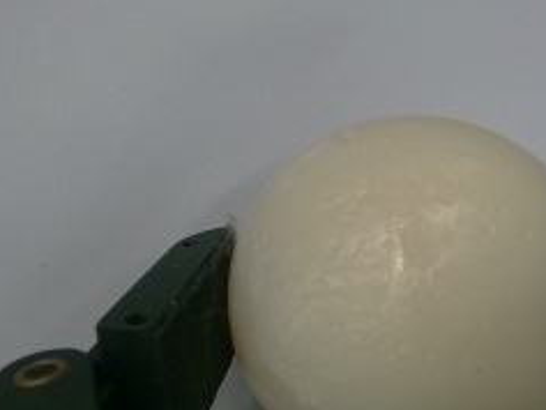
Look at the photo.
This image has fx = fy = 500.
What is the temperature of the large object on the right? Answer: The temperature of the object cannot be determined from the photograph.
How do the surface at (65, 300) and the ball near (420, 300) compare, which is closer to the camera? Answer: The ball near (420, 300).
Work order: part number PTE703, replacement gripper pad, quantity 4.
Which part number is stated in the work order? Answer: PTE703
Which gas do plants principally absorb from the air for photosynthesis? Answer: Carbon dioxide
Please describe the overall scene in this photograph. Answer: A smooth, rounded, cream-coloured object with a slight shine occupies the right side of the view, extending past the edge of the frame. A dark gripper finger reaches in from the lower left and appears to be next to its side. The background is a plain, pale grey surface.
